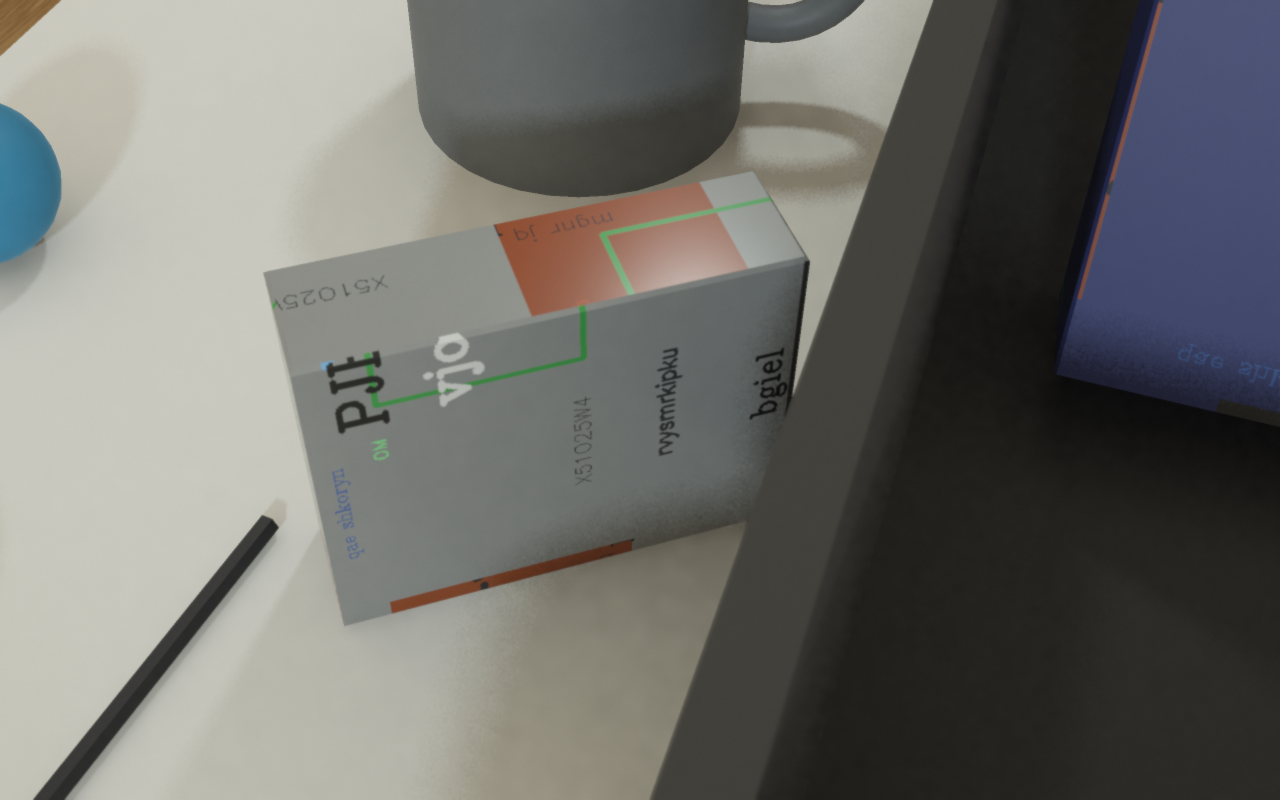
In the actual world, the box seen at (540, 388) is how far from pixel (1185, 35) (inches)? Just the number.
5.4
The box seen at (540, 388) or pixel (798, 485), farther from camera?
box seen at (540, 388)
What depth would a depth sensor at the camera report for pixel (689, 396) (inches)? Just the number.
11.3
Q: distance between pixel (1205, 357) and pixel (1037, 171) (inches)? Just the number.
4.3
How far away from the viewer does pixel (1037, 171) sit (inches)? Just the number.
15.8
How far is it from pixel (689, 396) over to pixel (894, 569) (inches)? Just the number.
2.4
Pixel (894, 569): less than 6.1 inches from camera?
No.
